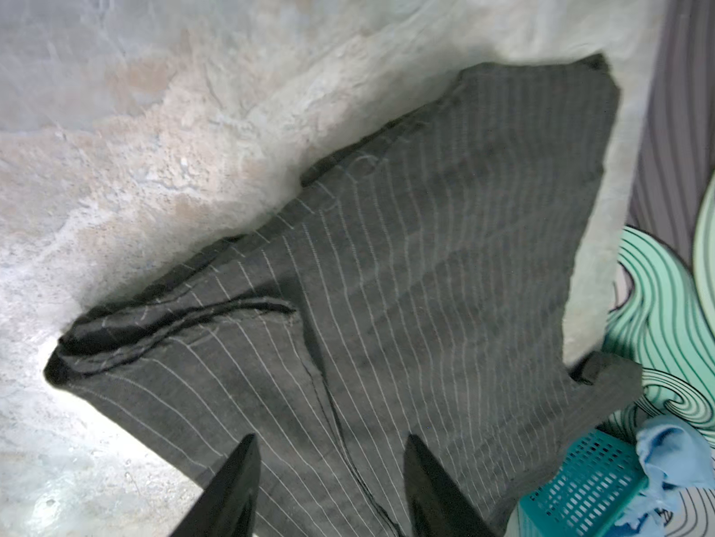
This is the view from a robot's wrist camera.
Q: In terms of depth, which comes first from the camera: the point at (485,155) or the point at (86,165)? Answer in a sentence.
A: Depth-wise, of the point at (485,155) and the point at (86,165), the nearer is the point at (86,165).
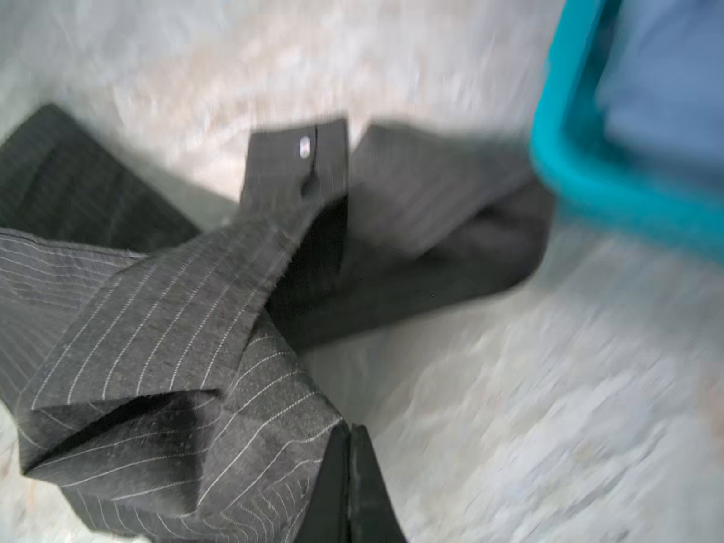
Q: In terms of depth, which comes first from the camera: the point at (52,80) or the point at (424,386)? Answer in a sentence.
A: Depth-wise, of the point at (52,80) and the point at (424,386), the nearer is the point at (424,386).
